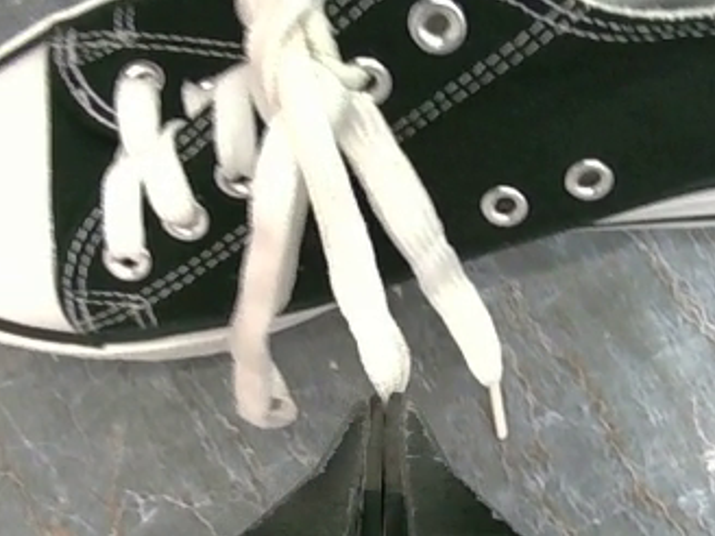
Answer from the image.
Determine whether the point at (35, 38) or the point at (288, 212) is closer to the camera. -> the point at (288, 212)
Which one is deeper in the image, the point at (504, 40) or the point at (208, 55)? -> the point at (208, 55)
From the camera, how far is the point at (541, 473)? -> 20.6 centimeters
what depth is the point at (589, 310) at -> 20.3 centimeters
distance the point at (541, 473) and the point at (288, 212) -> 9.7 centimeters
